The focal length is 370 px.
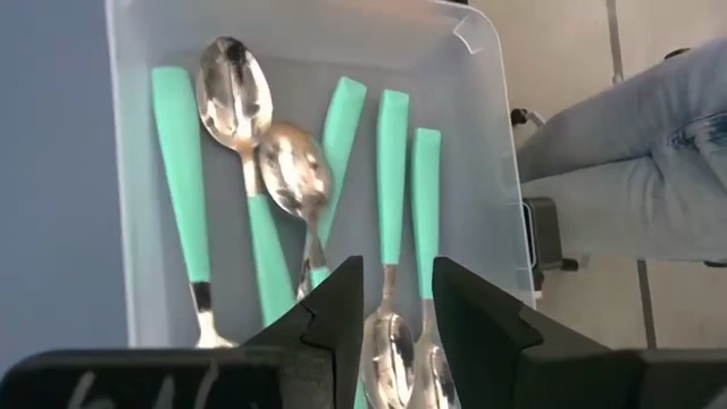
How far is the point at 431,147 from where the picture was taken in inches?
9.48

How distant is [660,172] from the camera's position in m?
0.519

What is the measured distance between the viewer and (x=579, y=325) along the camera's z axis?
4.412 ft

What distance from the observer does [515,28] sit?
1520 millimetres

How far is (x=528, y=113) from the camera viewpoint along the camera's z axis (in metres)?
1.474

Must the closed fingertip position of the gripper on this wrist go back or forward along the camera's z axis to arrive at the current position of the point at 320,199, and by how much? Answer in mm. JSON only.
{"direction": "forward", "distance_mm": 95}

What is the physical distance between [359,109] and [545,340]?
0.630 ft

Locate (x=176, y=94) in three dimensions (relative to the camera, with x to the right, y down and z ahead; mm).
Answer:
(-92, -55, 177)

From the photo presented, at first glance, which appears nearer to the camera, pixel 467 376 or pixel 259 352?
pixel 259 352

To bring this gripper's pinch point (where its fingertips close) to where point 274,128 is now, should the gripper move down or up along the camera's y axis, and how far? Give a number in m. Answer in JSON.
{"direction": "up", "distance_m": 0.063}

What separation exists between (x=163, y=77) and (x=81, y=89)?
0.041 metres

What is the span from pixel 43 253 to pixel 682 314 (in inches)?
85.09

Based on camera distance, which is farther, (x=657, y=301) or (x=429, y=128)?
(x=657, y=301)

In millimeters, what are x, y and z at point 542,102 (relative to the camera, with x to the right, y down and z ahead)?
(739, -442, 1538)

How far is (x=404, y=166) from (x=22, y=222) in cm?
19.4

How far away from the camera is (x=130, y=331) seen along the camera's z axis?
0.565 feet

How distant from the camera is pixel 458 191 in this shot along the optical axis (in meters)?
0.246

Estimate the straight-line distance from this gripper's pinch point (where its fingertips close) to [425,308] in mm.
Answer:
137

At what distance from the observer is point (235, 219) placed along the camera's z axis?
0.644 ft

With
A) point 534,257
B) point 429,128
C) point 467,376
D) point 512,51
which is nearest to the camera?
point 467,376

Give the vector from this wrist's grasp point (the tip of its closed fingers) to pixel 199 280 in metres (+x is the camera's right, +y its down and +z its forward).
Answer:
(-0.090, 0.015, 0.066)

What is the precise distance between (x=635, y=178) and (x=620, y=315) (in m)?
1.191

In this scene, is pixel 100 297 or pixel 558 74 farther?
pixel 558 74

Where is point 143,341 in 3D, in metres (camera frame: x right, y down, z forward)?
(-0.107, 0.064, 0.175)

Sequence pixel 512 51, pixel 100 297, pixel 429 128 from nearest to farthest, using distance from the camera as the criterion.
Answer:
pixel 100 297, pixel 429 128, pixel 512 51

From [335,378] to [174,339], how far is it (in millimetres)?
155

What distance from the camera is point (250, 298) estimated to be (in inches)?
7.69
